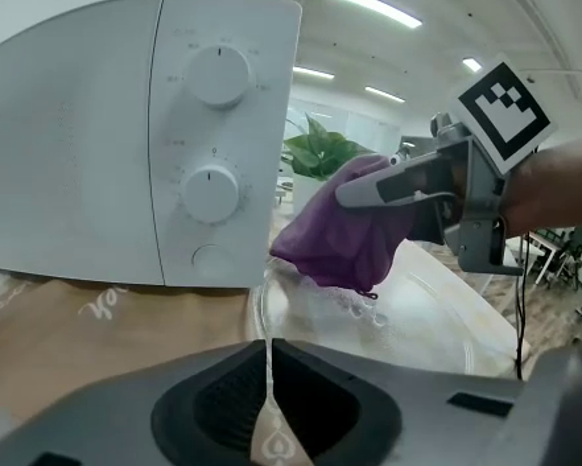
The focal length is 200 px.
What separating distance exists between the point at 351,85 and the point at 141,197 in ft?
19.793

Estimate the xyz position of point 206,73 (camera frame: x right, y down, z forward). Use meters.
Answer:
(-0.046, -0.094, 0.092)

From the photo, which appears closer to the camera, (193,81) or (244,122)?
(193,81)

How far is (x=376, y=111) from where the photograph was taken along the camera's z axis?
4.752 m

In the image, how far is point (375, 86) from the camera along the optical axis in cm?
446.4

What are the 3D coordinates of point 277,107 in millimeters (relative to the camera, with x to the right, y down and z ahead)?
(-8, -88, 128)

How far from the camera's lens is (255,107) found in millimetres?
123

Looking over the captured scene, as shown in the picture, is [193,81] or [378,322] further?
[378,322]

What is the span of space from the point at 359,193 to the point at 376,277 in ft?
0.310

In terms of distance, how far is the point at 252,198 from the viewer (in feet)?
0.495

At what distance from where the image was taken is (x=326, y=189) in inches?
8.08

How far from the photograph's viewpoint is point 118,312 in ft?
0.437

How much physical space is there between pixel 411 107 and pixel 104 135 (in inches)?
248.14

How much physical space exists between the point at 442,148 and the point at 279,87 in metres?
0.126

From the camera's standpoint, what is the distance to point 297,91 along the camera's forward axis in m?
4.531

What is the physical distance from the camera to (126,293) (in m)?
0.154

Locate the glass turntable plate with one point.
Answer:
[444, 321]

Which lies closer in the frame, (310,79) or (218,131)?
(218,131)
